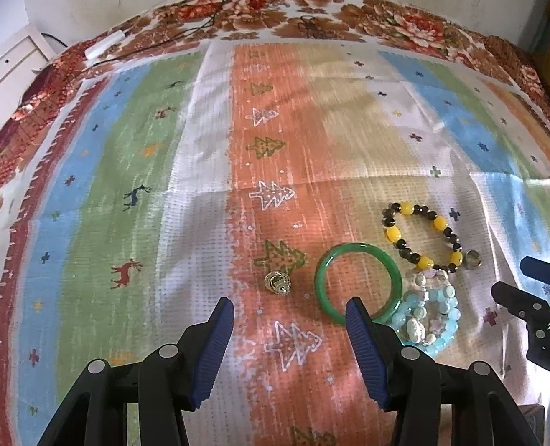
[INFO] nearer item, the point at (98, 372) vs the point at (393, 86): the point at (98, 372)
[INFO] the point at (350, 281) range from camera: 196 mm
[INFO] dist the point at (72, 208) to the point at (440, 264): 401 mm
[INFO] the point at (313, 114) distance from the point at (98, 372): 329 mm
